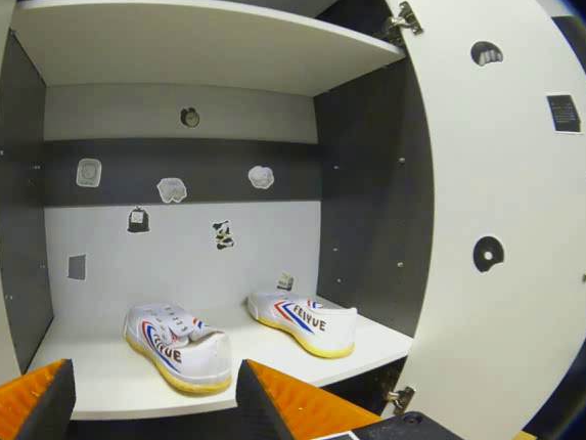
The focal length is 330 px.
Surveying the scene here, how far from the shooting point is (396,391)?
0.416m

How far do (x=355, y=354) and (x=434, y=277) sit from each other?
0.145m

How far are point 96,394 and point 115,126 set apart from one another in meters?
0.410

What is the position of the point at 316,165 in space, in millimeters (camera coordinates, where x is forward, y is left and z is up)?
(601, -48, 112)

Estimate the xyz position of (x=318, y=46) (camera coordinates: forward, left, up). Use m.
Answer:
(0.374, -0.057, 0.247)

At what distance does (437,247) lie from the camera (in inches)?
15.48

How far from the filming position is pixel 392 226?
46.8cm

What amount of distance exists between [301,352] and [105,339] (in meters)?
0.247

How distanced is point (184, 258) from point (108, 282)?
0.415 ft

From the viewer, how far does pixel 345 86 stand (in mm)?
514

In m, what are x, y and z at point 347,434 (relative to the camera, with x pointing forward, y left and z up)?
(0.083, -0.026, -0.074)

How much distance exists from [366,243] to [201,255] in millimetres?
266

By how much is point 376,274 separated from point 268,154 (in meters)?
0.286

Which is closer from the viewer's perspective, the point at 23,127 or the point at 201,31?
the point at 23,127

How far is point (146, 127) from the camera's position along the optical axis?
0.439 meters

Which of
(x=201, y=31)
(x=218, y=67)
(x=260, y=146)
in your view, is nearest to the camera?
(x=201, y=31)

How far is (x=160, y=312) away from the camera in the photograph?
1.235 ft

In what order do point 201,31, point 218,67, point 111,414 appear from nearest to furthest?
point 111,414 < point 201,31 < point 218,67

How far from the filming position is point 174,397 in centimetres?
24.1

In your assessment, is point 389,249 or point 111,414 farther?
point 389,249

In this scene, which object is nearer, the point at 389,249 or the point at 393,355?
the point at 393,355

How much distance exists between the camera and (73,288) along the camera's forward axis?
390 mm

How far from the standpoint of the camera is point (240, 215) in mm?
533
